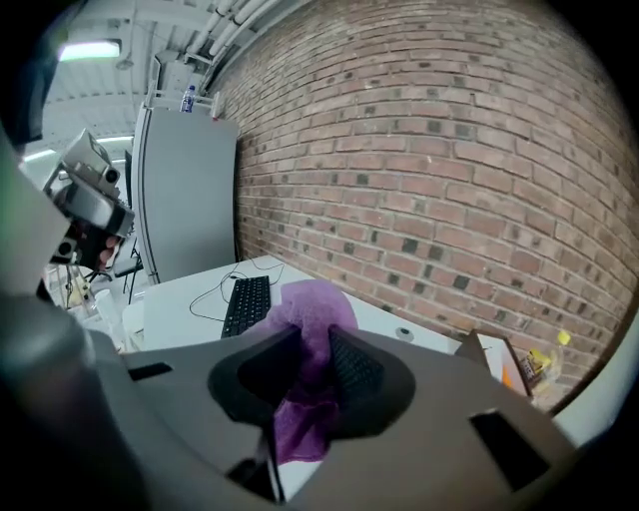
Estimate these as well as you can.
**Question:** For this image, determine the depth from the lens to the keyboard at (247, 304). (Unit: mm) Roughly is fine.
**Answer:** 398 millimetres

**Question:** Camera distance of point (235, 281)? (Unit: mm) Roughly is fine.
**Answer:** 540 millimetres

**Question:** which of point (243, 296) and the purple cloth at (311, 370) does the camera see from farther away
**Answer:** point (243, 296)

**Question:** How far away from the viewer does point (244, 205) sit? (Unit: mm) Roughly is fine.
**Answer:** 901 millimetres

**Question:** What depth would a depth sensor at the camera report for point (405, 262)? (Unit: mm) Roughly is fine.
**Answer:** 426 millimetres

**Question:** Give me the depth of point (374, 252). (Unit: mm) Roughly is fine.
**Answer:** 479 millimetres

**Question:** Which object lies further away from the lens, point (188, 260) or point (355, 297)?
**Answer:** point (188, 260)

